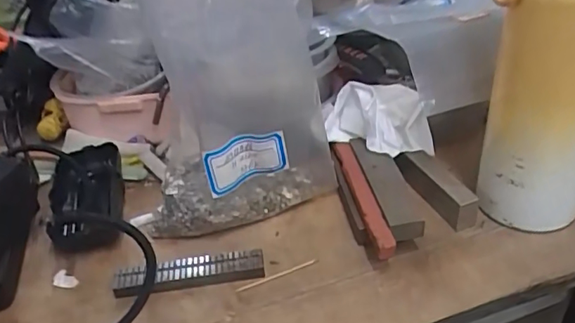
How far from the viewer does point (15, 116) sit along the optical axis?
0.48 m

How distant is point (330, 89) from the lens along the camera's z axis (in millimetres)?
424

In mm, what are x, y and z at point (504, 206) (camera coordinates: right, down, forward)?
(149, 31, 363)

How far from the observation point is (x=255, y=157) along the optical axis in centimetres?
36.5

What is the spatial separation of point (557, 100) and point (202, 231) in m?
0.24

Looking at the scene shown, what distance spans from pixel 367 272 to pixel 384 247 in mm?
29

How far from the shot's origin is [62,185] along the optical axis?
0.43m

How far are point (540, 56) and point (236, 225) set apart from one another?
8.95 inches

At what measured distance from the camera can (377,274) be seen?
1.148 ft

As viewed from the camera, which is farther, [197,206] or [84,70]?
[84,70]

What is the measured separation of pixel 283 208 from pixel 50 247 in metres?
0.17

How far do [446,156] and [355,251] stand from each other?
0.14 m

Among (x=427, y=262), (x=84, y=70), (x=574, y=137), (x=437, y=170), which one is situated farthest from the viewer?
(x=84, y=70)

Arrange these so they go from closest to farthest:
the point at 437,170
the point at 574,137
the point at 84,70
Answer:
the point at 574,137
the point at 437,170
the point at 84,70

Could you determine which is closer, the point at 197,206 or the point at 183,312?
the point at 183,312

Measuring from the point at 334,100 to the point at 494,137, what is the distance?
12.5 cm

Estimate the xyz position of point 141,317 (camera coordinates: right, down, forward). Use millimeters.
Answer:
(-91, 98, 331)

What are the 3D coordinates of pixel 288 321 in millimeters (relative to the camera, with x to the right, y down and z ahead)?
(1, 98, 324)

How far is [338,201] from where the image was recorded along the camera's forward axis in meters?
0.41

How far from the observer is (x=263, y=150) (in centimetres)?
36.1

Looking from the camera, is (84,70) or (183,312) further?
(84,70)

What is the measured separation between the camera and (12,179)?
36.5 cm

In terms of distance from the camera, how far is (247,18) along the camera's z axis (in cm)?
50.5
